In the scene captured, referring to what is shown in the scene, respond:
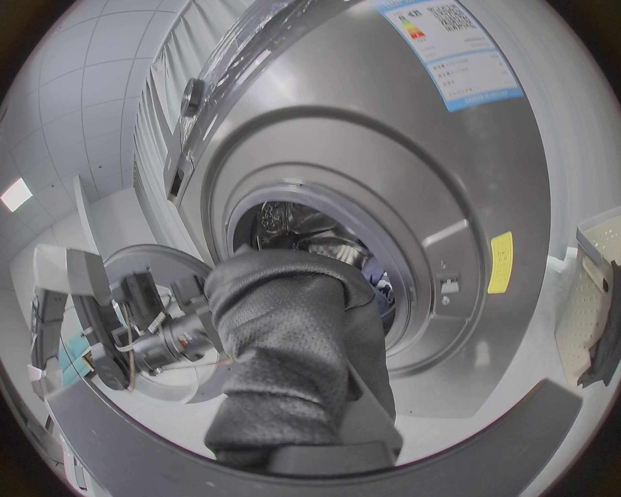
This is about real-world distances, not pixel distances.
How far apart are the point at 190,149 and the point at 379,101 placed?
27.4 cm

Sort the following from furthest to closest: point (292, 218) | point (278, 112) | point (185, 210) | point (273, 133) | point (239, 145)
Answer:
1. point (292, 218)
2. point (185, 210)
3. point (239, 145)
4. point (273, 133)
5. point (278, 112)

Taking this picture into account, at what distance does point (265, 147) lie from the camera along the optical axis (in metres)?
0.160

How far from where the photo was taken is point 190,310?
0.530ft

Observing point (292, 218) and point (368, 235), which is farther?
point (292, 218)

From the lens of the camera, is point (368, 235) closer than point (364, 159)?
No

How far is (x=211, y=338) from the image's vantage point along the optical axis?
13.3 cm

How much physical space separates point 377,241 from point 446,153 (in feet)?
0.284

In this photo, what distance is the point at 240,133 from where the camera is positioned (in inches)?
6.25

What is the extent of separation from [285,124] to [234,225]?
0.167 m

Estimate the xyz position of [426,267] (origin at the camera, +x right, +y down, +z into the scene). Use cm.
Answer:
(10.4, 1.8, 13.2)

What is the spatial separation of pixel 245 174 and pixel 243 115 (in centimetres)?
7.2

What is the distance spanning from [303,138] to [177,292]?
0.213m

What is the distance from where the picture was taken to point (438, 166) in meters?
0.090

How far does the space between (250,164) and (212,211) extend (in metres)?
0.147

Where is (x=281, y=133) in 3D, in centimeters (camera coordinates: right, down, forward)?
(-2.8, -11.1, 14.2)

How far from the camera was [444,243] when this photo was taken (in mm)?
114

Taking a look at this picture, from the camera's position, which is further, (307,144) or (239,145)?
(239,145)

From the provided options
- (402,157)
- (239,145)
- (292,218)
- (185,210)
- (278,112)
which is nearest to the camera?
(402,157)

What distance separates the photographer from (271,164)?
0.554 ft

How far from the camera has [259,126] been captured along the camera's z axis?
14.7cm

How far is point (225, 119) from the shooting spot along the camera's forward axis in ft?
0.498

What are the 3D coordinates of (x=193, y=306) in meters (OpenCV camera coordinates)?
(-0.136, 0.068, 0.166)
